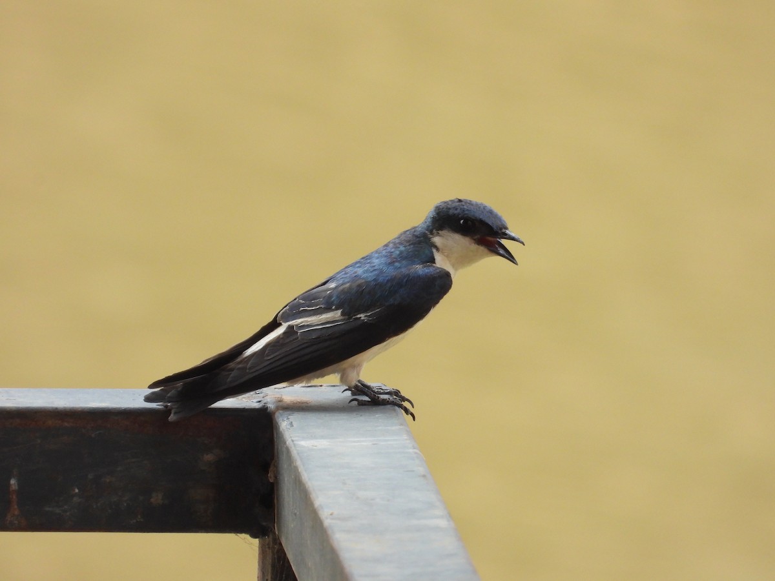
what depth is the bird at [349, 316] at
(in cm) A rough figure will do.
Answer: 59 cm
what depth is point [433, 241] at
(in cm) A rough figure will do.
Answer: 62 cm
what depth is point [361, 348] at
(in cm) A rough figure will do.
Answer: 59 cm
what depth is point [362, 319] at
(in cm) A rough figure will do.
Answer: 59 cm
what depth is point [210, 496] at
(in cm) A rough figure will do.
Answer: 50 cm
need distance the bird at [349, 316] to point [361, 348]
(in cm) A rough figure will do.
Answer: 1 cm
